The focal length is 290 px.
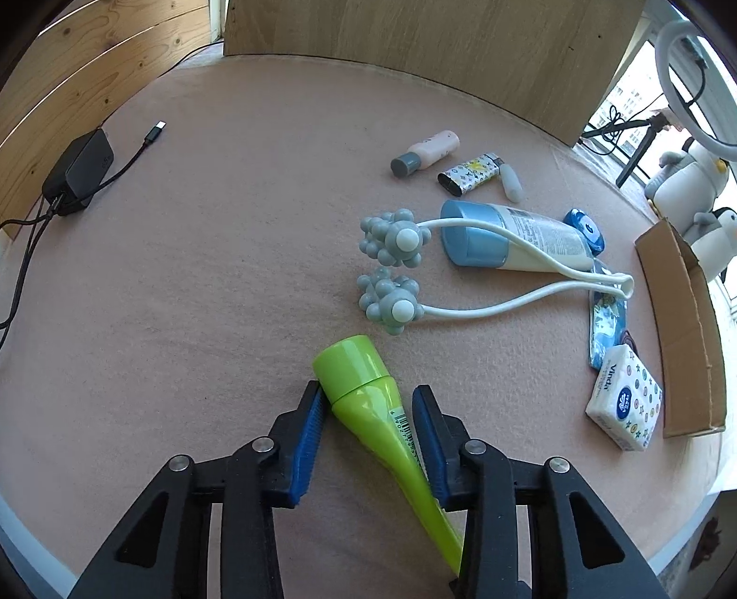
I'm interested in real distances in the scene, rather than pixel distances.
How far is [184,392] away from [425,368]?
0.12m

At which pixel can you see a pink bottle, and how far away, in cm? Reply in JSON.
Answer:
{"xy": [428, 151], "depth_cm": 18.9}

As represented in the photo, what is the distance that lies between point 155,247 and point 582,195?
1.367ft

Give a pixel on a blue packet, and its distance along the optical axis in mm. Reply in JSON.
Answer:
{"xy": [607, 327], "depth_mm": 171}

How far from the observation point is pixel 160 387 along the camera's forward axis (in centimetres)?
10.9

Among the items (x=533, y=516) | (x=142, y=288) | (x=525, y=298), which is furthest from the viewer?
(x=525, y=298)

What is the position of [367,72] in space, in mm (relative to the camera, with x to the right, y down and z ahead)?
(-1, -286, 280)

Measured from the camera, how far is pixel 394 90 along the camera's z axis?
264 millimetres

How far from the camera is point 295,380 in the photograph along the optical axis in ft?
0.41

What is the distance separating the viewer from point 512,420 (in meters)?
0.14

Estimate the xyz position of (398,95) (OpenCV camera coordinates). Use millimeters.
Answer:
(33, -225, 259)

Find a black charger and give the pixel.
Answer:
[79,167]

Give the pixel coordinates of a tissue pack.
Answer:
(626, 403)

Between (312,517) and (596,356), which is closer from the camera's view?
(312,517)

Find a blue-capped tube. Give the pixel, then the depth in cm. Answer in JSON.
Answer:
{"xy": [473, 246], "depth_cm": 15.0}

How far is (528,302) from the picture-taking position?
0.523 feet

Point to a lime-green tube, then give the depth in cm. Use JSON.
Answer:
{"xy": [368, 407], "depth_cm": 10.0}

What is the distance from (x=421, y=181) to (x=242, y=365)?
168 mm

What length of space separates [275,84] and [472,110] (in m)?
0.23

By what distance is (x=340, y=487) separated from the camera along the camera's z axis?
108 mm

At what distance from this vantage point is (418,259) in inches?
4.39

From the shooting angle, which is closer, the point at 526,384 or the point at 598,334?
the point at 526,384

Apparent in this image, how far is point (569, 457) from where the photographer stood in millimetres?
130
